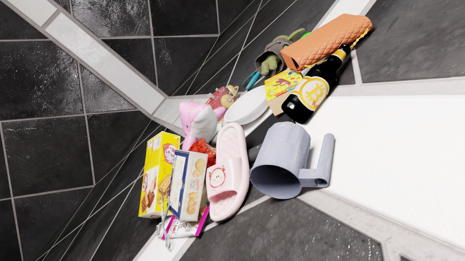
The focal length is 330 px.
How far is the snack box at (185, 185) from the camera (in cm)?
74.9
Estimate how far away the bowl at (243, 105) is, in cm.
89.3
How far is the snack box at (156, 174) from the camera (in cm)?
95.3
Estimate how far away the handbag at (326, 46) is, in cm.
73.9
